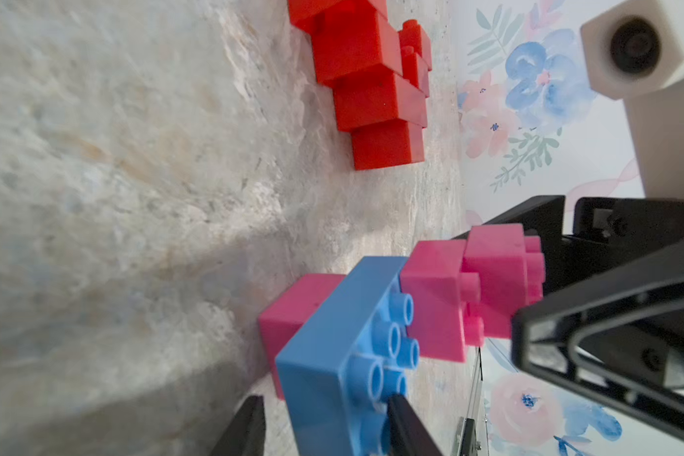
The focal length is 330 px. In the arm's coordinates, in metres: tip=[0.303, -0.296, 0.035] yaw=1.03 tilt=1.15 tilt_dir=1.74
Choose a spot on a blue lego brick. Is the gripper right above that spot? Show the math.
Blue lego brick: pixel (335, 379)
Spot straight below the gripper: (261, 392)
Error right in the image ~ -0.019 m, after correcting for the viewing angle (in raw pixels, the point is right of the landing spot)
Error up in the image ~ 0.013 m
Image right, in the arm's axes = (cos(yaw), sin(yaw)) = (cos(1.03), sin(1.03)) = (0.515, 0.857)
Image up, in the arm's axes = (-sin(yaw), cos(yaw)) = (-0.857, 0.515)
Move = error right * image right + error up * image up = -0.019 * (0.515, 0.857) + 0.013 * (-0.857, 0.515) = (-0.021, -0.010) m
New position = tip + move = (0.303, -0.296) + (-0.021, -0.010) = (0.282, -0.306) m
Length of the move = sqrt((-0.021)**2 + (-0.010)**2) = 0.023 m
Lined up (within 0.02 m)? 0.023 >= 0.02, so no
